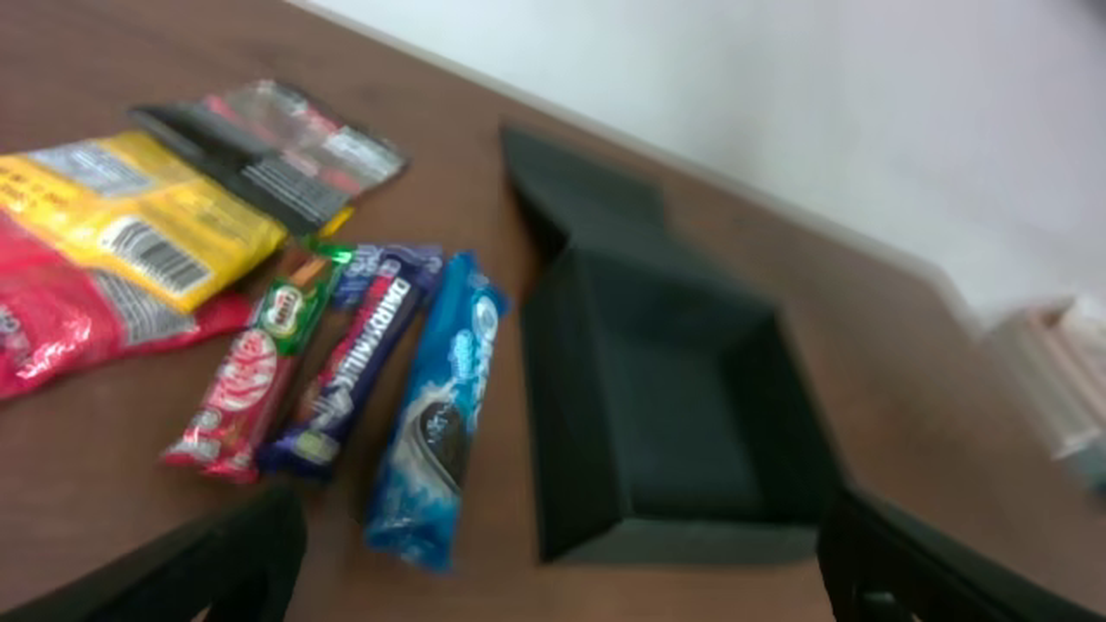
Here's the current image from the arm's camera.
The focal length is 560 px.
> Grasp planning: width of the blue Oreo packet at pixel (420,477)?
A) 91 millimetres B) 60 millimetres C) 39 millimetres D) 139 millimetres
C
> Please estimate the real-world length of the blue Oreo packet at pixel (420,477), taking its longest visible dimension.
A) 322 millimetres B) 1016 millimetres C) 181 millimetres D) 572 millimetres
C
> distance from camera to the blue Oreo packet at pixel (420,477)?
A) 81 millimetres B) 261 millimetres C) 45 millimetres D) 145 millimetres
B
